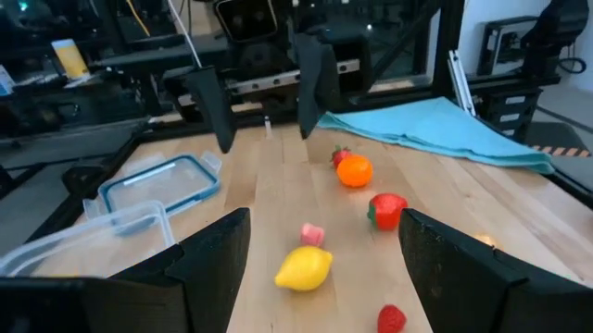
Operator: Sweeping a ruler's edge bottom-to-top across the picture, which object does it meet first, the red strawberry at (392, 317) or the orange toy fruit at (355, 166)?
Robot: the red strawberry
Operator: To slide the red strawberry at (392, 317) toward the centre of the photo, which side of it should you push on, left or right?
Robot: right
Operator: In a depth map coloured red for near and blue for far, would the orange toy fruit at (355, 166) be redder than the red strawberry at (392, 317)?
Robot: no
